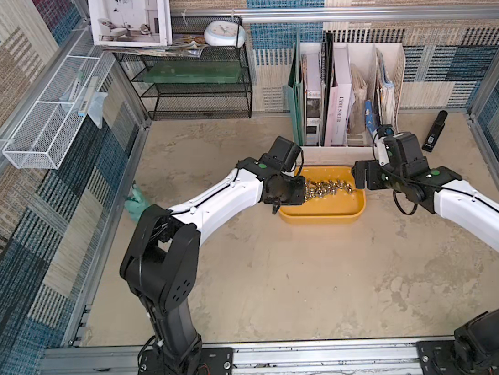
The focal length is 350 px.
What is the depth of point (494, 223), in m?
0.516
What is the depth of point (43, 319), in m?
0.773
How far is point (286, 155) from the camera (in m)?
0.726
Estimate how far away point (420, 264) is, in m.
0.894
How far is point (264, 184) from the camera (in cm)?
63.8
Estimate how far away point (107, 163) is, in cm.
104.8
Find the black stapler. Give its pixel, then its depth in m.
(437, 126), 1.133 m
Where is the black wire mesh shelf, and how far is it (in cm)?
(193, 77), 95.5 cm
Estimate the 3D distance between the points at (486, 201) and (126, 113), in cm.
109.4
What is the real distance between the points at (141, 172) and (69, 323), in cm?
42.9
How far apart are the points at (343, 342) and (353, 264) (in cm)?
18.4
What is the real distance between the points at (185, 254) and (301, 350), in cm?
47.5
